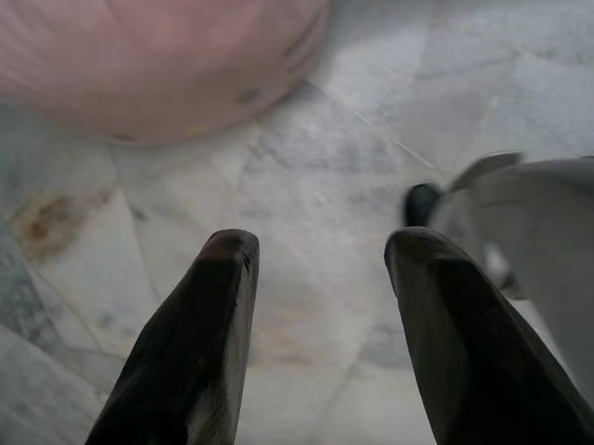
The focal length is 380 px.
Query: Camera-to-spot at (445, 309) range, in inches?
Result: 2.6 inches
Query: For the spot at (452, 85) and the spot at (61, 363), which is farther from the camera?
Result: the spot at (61, 363)
Query: how far apart the spot at (61, 363) and the spot at (71, 55)
(in inches)
Result: 27.2 inches
